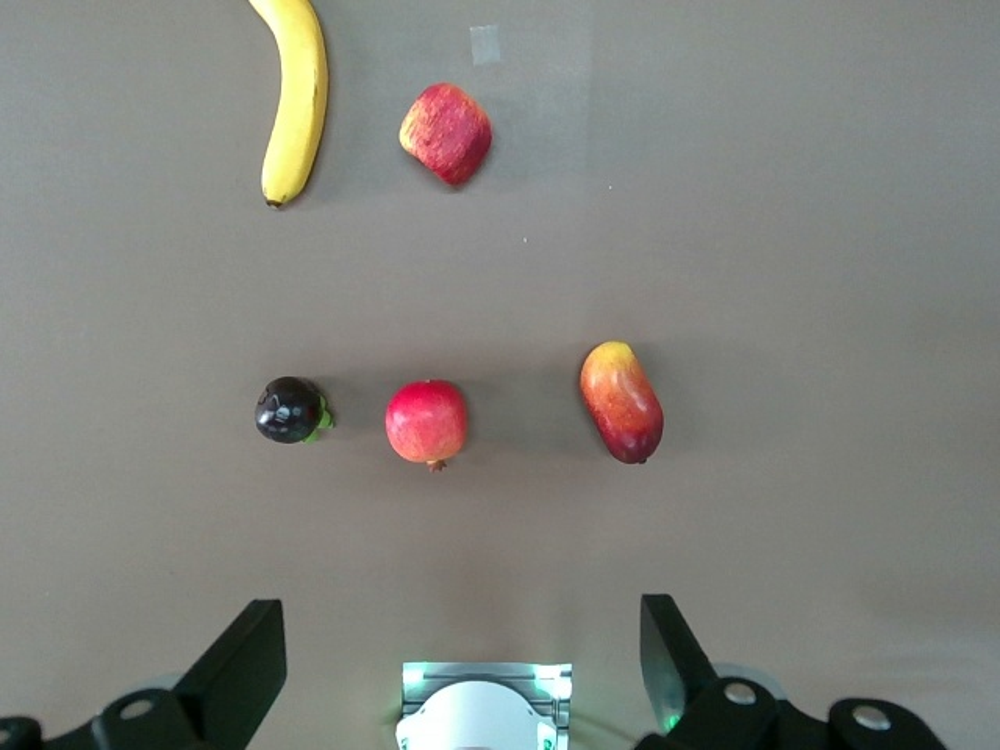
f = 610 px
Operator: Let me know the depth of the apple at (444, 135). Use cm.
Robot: 48.5 centimetres
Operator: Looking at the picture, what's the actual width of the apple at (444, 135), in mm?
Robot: 73 millimetres
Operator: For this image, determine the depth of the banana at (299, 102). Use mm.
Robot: 500 millimetres
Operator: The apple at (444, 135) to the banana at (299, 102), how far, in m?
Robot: 0.128 metres
